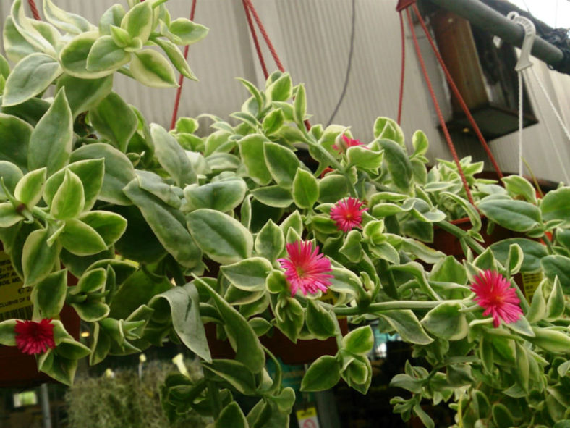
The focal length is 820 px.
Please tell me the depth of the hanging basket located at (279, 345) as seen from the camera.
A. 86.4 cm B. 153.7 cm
A. 86.4 cm
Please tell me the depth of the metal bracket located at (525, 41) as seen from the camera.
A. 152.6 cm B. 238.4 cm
A. 152.6 cm
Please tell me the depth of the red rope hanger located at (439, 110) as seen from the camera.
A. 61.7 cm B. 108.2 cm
B. 108.2 cm
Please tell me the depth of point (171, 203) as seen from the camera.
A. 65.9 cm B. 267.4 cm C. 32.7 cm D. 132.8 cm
A. 65.9 cm
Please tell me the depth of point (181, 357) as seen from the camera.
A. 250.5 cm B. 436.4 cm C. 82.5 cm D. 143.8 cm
D. 143.8 cm
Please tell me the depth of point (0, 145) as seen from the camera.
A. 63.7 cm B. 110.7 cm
A. 63.7 cm
